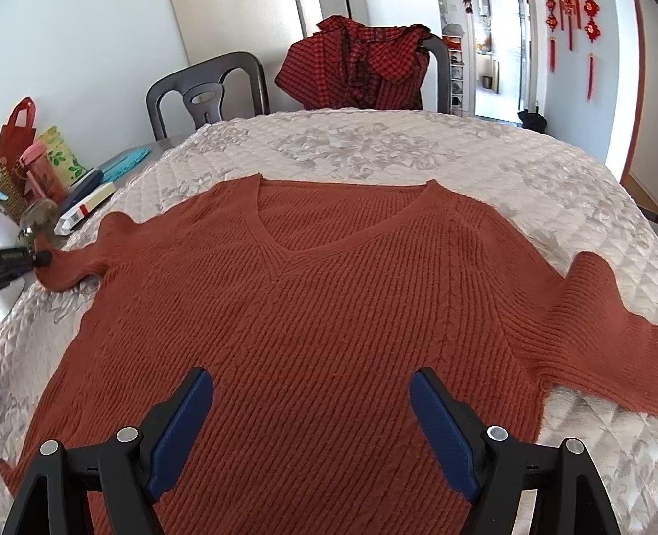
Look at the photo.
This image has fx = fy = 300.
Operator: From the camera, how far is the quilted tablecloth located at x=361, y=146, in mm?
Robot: 383 mm
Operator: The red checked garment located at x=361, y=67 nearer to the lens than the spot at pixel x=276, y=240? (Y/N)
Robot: N
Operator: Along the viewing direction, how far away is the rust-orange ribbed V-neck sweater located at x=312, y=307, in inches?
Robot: 7.2 in
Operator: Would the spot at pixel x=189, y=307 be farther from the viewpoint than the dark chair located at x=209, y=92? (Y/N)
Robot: N
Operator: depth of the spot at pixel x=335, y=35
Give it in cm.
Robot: 64.2 cm
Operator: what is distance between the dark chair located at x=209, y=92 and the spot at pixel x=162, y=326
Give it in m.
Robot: 0.824 m
